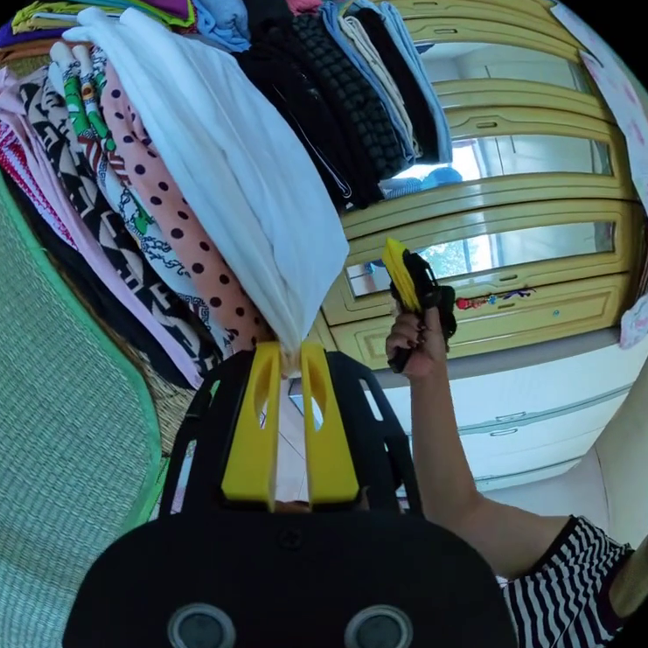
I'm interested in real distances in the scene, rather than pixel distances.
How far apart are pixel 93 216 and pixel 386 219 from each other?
3.424ft

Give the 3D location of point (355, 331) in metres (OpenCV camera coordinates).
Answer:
(0.176, 0.041, 1.375)

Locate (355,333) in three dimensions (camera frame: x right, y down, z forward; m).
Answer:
(0.178, 0.051, 1.383)

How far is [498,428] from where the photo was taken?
149.9 centimetres

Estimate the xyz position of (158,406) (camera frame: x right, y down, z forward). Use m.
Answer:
(-0.188, 0.091, 0.229)

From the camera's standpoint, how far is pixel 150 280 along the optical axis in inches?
6.64

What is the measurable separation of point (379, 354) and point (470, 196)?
965mm

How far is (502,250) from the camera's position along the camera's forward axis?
3.226 ft

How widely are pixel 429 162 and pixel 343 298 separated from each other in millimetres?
819

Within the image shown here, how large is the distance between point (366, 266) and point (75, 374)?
1147mm

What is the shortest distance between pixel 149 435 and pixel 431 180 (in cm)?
118.6

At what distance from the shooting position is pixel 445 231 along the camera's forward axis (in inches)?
38.82

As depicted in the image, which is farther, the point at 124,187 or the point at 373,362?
the point at 373,362

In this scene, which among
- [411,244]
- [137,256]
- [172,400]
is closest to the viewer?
[137,256]

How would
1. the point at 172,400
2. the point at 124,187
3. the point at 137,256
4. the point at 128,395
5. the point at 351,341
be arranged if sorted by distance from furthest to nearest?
the point at 351,341, the point at 172,400, the point at 128,395, the point at 137,256, the point at 124,187

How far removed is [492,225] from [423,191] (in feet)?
1.143

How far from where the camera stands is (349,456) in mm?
69

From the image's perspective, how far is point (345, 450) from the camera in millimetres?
71

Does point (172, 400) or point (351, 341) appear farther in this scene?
point (351, 341)

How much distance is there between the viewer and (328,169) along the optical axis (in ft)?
1.541

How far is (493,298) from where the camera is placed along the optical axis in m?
1.095

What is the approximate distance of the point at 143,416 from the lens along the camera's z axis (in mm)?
210
